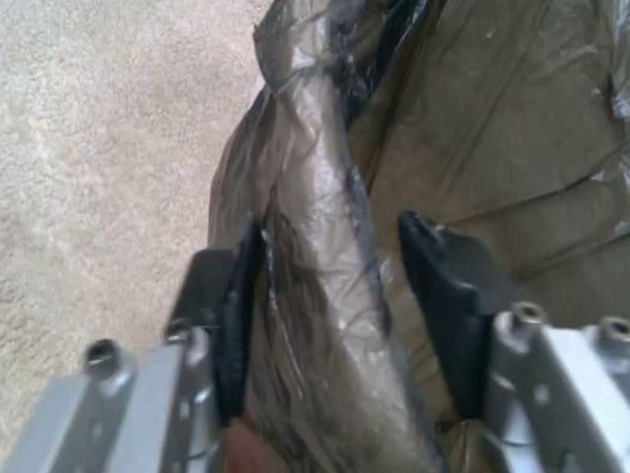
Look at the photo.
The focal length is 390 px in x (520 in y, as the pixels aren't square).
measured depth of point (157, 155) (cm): 35.7
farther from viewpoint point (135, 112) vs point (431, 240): point (135, 112)
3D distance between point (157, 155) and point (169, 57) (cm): 8.8
